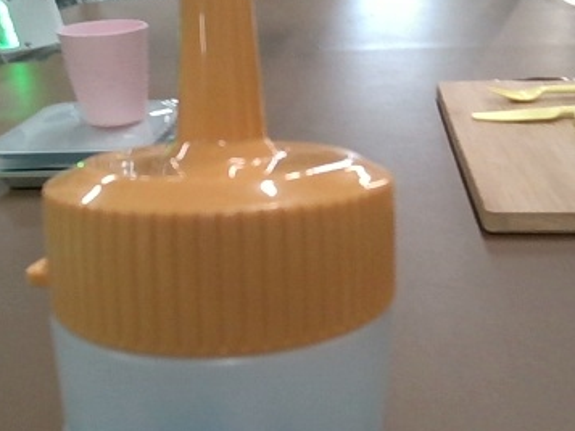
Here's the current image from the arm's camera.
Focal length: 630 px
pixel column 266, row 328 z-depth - 3.1 in
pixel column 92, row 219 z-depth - 3.0 in
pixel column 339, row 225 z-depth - 3.1 in
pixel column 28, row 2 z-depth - 41.0 in
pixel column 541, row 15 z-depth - 43.6 in
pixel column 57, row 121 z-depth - 22.5 in
